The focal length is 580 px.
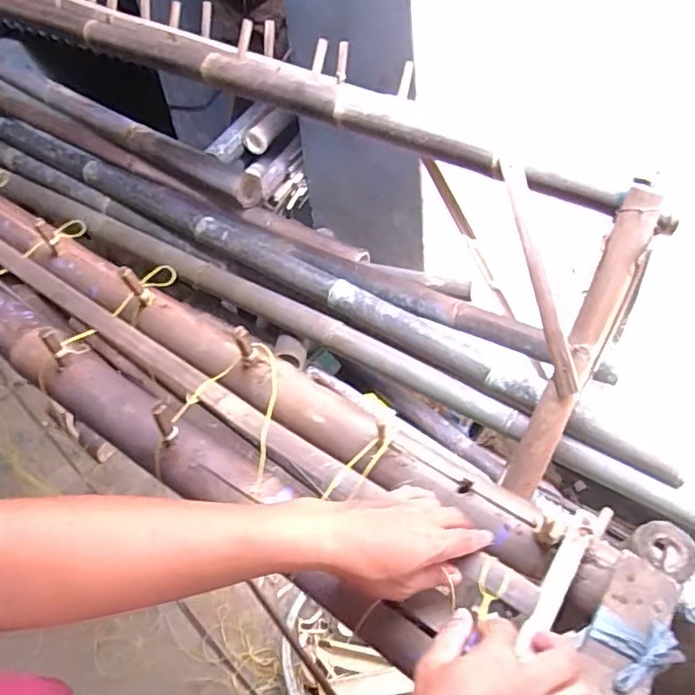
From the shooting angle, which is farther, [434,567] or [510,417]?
[510,417]

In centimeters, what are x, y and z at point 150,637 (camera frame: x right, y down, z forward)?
(-47.6, 70.1, 139.2)

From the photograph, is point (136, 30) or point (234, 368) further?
point (136, 30)

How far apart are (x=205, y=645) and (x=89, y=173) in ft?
4.389

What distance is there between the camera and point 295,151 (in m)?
1.800

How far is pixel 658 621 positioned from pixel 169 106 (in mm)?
2571

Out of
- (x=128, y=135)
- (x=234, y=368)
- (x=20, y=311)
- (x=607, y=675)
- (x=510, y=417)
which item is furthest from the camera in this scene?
(x=128, y=135)

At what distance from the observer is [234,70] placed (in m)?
1.180

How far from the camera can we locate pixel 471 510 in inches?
22.46

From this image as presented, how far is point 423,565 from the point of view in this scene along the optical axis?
0.450 m

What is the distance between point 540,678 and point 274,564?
0.660 ft

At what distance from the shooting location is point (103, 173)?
1.663m

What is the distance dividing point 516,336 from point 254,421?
76.4cm

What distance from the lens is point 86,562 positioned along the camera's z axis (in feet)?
1.244

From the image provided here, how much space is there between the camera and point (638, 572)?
1.699 ft

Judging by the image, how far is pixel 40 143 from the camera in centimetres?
180.9

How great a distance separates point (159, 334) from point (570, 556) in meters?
0.535

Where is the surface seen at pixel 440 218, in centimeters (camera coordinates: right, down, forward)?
(24.7, -34.4, 153.7)

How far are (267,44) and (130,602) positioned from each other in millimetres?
1229

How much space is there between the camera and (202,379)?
0.653 meters

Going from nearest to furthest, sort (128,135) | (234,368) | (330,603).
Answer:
(330,603)
(234,368)
(128,135)

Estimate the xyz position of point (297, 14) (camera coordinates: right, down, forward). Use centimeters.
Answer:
(-12.7, -84.7, 146.4)

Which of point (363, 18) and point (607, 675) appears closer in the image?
point (607, 675)
